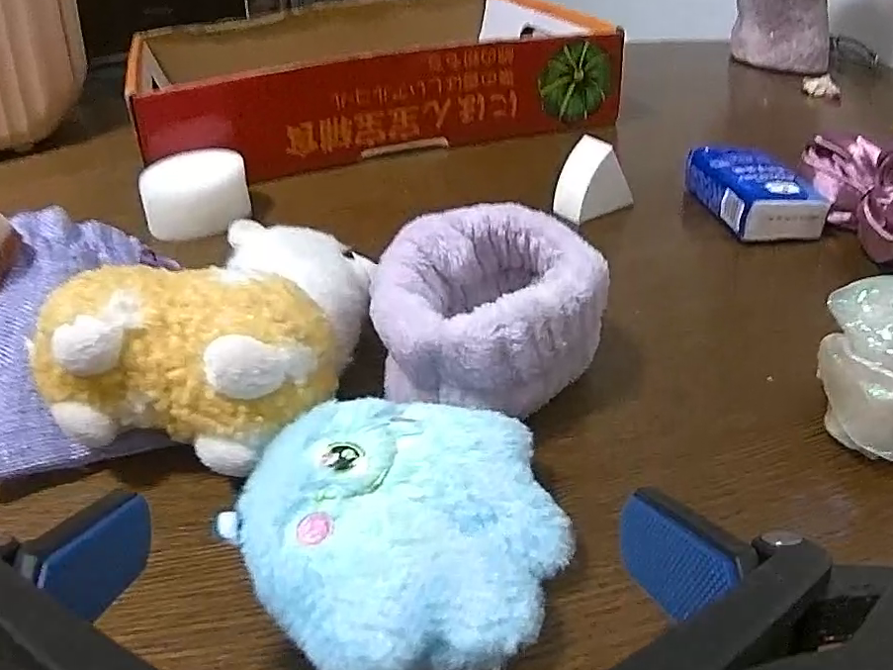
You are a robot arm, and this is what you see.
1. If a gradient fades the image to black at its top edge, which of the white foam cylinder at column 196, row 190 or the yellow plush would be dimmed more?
The white foam cylinder.
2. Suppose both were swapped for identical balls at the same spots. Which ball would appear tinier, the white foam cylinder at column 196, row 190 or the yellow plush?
The white foam cylinder.
